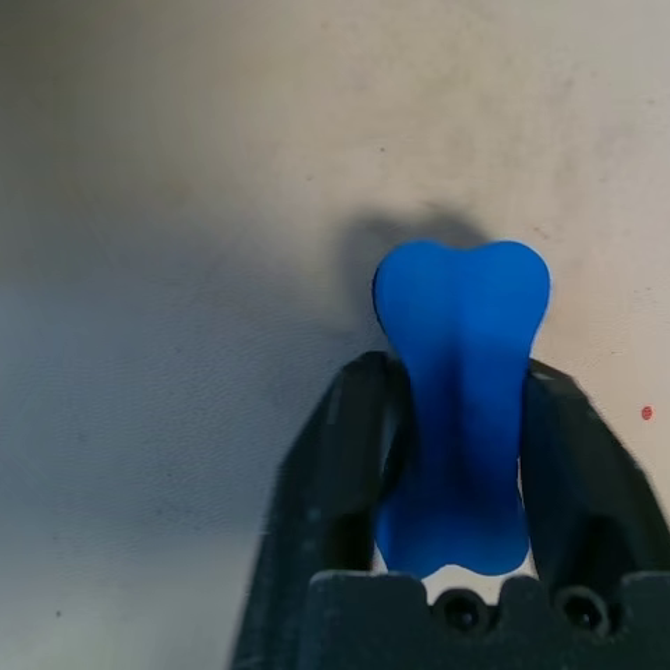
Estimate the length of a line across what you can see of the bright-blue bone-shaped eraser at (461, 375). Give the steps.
Actual size ≈ 6.5 cm
Edges: (461, 249), (461, 564)
Size in the image = 564 − 249 = 315 px
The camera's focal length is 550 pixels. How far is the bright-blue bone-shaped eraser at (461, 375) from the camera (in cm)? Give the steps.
Distance from the camera = focal length × actual size ÷ size in the image = 550 × 6.5 ÷ 315 = 11.3 cm
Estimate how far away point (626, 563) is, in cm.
7.4
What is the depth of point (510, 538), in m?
0.113
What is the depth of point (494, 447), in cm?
11.2
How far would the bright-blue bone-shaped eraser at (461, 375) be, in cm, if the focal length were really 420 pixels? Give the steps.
Distance from the camera = focal length × actual size ÷ size in the image = 420 × 6.5 ÷ 315 = 8.7 cm
